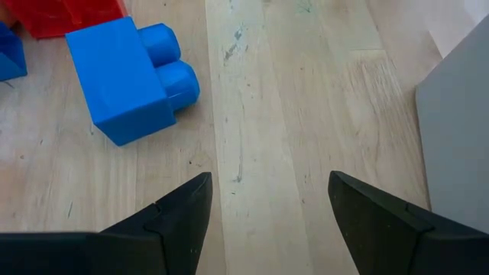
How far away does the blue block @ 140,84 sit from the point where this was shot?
13.3cm.
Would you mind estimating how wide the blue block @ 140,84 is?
5.3cm.
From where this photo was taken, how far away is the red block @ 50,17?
16.3cm.
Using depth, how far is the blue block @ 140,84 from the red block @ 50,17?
9.5cm.
